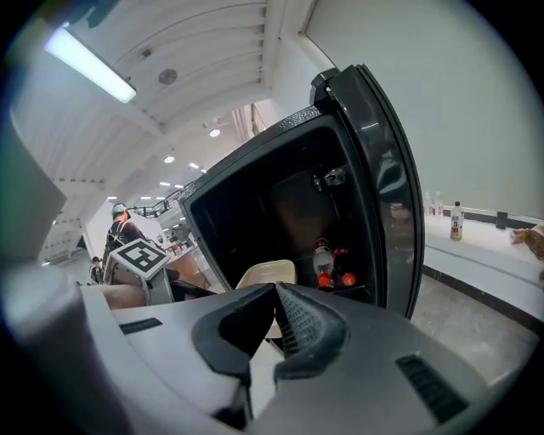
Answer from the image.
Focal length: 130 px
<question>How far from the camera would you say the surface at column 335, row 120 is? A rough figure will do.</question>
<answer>15 centimeters.</answer>
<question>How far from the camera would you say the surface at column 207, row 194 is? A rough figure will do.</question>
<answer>28 centimeters.</answer>
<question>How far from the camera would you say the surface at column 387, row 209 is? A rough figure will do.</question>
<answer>12 centimeters.</answer>
